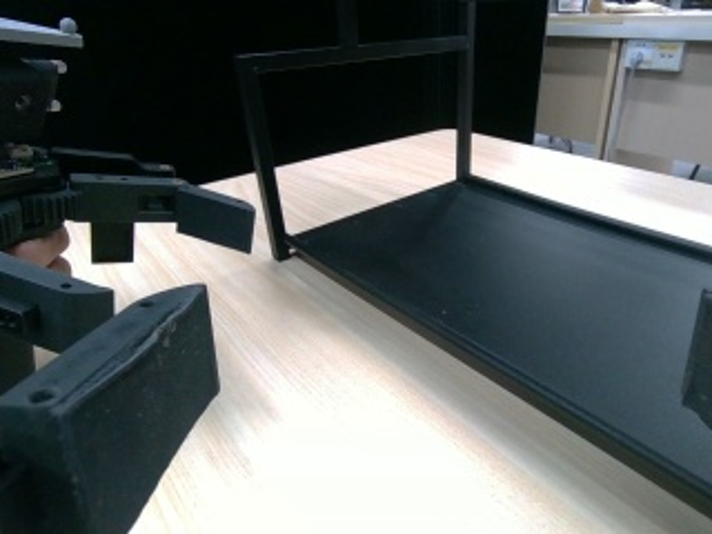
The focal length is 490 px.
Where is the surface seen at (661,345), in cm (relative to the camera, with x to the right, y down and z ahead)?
(15.9, 4.1, 23.7)

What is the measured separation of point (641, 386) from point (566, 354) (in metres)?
0.037

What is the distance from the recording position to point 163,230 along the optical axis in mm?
436

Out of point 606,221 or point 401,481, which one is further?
point 606,221

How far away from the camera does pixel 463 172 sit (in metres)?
0.462

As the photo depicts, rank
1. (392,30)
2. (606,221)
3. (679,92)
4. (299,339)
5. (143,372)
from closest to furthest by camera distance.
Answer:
(143,372)
(299,339)
(606,221)
(392,30)
(679,92)

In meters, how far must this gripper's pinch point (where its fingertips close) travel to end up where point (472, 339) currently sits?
0.156

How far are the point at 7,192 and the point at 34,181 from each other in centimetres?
1.1

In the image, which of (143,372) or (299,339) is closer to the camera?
(143,372)

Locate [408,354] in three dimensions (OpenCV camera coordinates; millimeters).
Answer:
(28, 47, 257)

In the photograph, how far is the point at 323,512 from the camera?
0.184m

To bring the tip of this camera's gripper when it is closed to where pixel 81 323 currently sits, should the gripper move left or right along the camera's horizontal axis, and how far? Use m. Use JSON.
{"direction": "left", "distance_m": 0.103}

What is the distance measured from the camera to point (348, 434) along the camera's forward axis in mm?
215

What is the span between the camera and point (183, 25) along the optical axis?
106.5cm

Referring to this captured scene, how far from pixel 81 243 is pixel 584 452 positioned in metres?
0.409

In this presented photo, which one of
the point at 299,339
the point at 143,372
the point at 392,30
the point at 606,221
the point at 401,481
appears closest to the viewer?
the point at 143,372

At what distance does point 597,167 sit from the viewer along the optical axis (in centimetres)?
51.4

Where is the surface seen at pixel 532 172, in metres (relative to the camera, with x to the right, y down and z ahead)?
(0.193, -0.103, 0.512)

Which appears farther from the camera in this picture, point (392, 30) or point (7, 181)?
point (392, 30)

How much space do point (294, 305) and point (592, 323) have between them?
0.177 metres

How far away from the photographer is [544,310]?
0.898ft

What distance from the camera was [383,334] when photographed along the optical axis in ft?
0.895

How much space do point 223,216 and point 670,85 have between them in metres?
1.512

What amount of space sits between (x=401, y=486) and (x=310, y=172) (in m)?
0.422

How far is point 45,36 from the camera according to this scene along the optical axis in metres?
0.195

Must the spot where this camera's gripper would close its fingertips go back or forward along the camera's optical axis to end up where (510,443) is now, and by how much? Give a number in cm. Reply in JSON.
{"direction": "forward", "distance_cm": 8.8}

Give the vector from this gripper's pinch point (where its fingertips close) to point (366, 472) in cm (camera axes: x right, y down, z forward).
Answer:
(-1.5, 7.7, 8.6)
